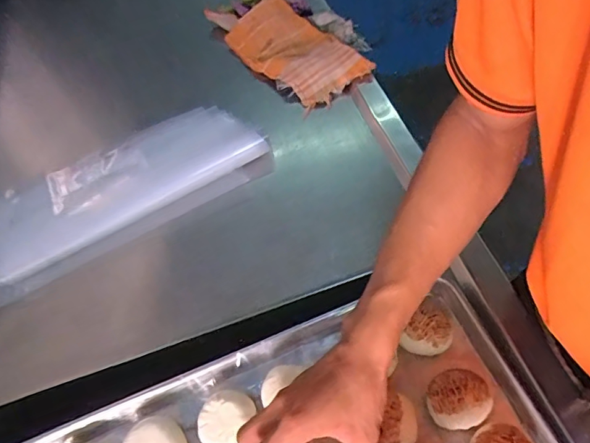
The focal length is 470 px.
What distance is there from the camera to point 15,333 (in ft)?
1.940

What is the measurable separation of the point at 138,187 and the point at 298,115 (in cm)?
26.7

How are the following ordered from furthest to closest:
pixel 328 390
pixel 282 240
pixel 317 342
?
pixel 282 240, pixel 317 342, pixel 328 390

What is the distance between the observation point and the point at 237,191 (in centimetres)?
66.0

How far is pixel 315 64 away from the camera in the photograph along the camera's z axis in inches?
31.32

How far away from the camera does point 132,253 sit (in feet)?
2.057

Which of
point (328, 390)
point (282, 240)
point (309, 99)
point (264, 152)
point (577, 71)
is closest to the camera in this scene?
point (577, 71)

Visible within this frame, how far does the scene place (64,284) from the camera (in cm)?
61.5

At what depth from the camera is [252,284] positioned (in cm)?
57.3

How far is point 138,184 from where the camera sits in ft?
2.244

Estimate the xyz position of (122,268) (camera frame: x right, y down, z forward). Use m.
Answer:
(-0.212, 0.059, 0.621)

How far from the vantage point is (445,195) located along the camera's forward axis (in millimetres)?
391

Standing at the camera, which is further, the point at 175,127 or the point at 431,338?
the point at 175,127

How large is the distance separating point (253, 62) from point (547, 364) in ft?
2.208

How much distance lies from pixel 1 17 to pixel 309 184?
0.942 m

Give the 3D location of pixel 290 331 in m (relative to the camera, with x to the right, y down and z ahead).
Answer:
(-0.003, 0.117, 0.502)

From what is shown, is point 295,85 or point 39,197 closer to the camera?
point 39,197

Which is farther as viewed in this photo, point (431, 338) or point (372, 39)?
point (372, 39)

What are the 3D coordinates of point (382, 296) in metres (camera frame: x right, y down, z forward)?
(0.073, 0.062, 0.380)

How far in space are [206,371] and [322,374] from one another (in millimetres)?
171

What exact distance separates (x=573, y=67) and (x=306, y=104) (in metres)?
0.550

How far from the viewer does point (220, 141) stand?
2.307ft

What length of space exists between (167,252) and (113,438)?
0.722ft
